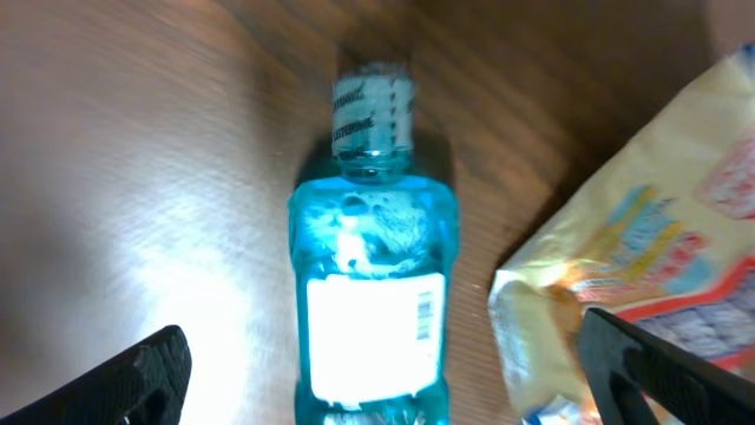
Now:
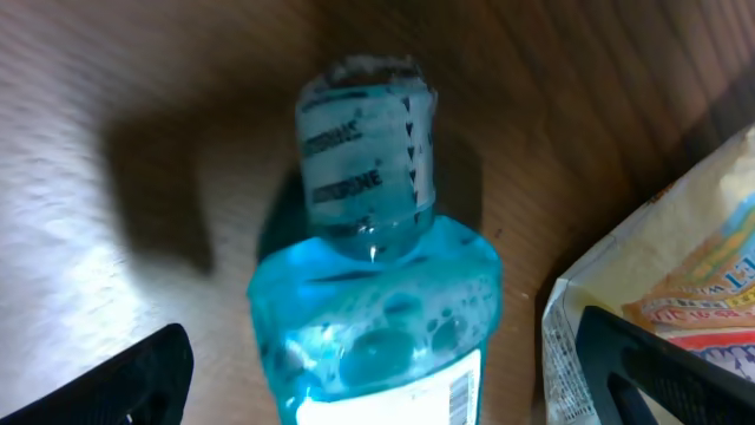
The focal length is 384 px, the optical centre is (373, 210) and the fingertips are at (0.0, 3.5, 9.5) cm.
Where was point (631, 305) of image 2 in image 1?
[548, 285]
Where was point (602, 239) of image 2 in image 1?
[530, 237]
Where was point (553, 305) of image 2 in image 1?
[496, 292]
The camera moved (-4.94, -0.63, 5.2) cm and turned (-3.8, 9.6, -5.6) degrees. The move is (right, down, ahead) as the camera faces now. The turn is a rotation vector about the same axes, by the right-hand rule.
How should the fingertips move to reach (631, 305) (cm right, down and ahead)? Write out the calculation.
Match in image 1: (548, 285)
Lens distortion: small
Corrected for the turn = (548, 285) rotated by (3.8, -9.6, 5.6) degrees = (468, 268)
Disparity in x = 468 − 631 = -163 px
Pixels from centre = 468 − 373 = 95 px
Depth = (focal length × move right − pixels from centre × move ahead) / disparity = (384 × (-4.94) − 95 × 5.2) / (-163) = (-1896.96 − 494) / (-163) = -2390.96 / (-163) = 14.7 cm
Right of the camera = (x − centre x) × depth / focal length = (631 − 373) × 14.7 / 384 = 9.9 cm
Down from the camera = (y − centre y) × depth / focal length = (305 − 210) × 14.7 / 384 = 3.6 cm
Offset = (right, down, depth) − fingertips = (9.9, 3.6, 14.7) − (0.0, 3.5, 9.5) = (9.9, 0.1, 5.2) cm
Would closing now pinch that exact spot? no
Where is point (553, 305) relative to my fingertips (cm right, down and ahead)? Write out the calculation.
Match in image 1: (496, 292)
Lens distortion: small
Corrected for the turn = (496, 292) rotated by (3.8, -9.6, 5.6) degrees = (420, 271)
Disparity in x = 420 − 553 = -133 px
Pixels from centre = 420 − 373 = 47 px
Depth = (focal length × move right − pixels from centre × move ahead) / disparity = (384 × (-4.94) − 47 × 5.2) / (-133) = (-1896.96 − 244.4) / (-133) = -2141.36 / (-133) = 16.1 cm
Right of the camera = (x − centre x) × depth / focal length = (553 − 373) × 16.1 / 384 = 7.5 cm
Down from the camera = (y − centre y) × depth / focal length = (305 − 210) × 16.1 / 384 = 4.0 cm
Offset = (right, down, depth) − fingertips = (7.5, 4.0, 16.1) − (0.0, 3.5, 9.5) = (7.5, 0.5, 6.6) cm
Would closing now pinch that exact spot? no
